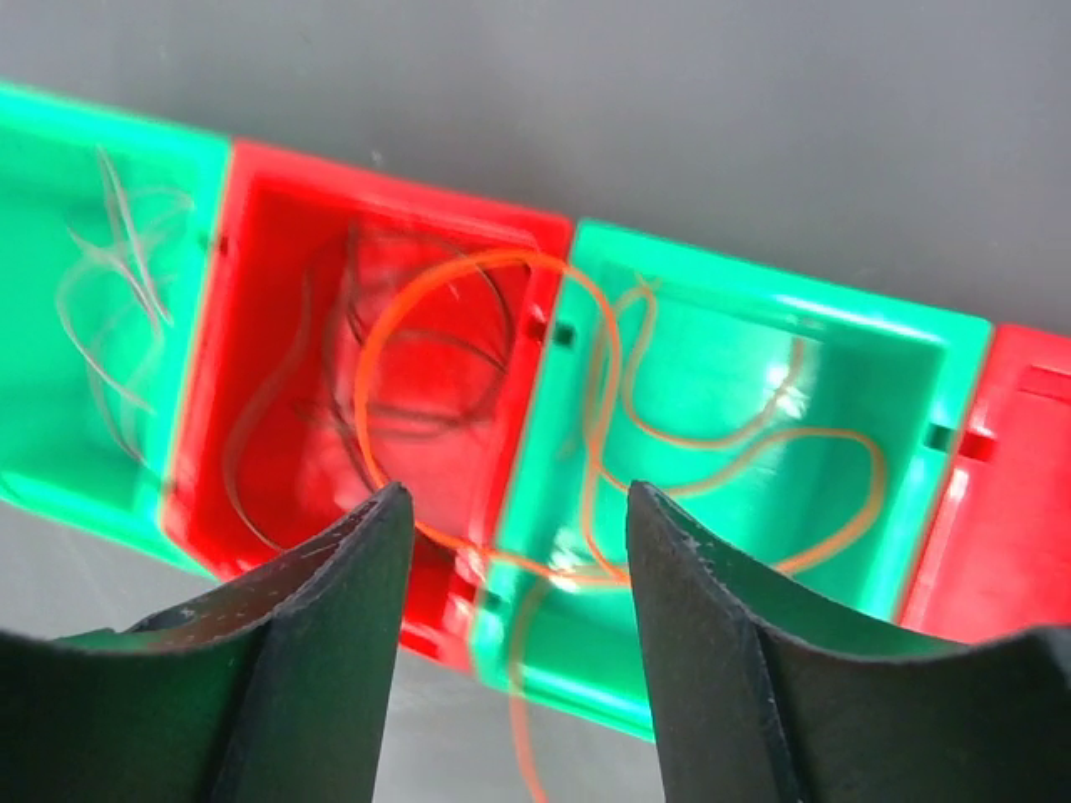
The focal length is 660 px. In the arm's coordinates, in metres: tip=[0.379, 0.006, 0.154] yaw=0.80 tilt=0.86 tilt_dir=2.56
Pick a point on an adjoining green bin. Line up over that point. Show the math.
Adjoining green bin: pixel (69, 472)
Where the gripper would land: (570, 460)
Error right in the image ≈ -0.239 m
Error up in the image ≈ -0.015 m
Image right, in the arm's axes = (cos(yaw), sin(yaw)) = (cos(0.80), sin(0.80)) = (0.697, 0.717)
Image up, in the arm's axes = (-sin(yaw), cos(yaw)) = (-0.717, 0.697)
Move = error right * image right + error up * image up = -0.239 * (0.697, 0.717) + (-0.015) * (-0.717, 0.697) = (-0.156, -0.182) m
Goal = tip + move = (0.379, 0.006) + (-0.156, -0.182) = (0.223, -0.176) m
Distance to move = sqrt((-0.156)^2 + (-0.182)^2) = 0.240 m
Already lined up (within 0.02 m)? 0.240 >= 0.02, so no
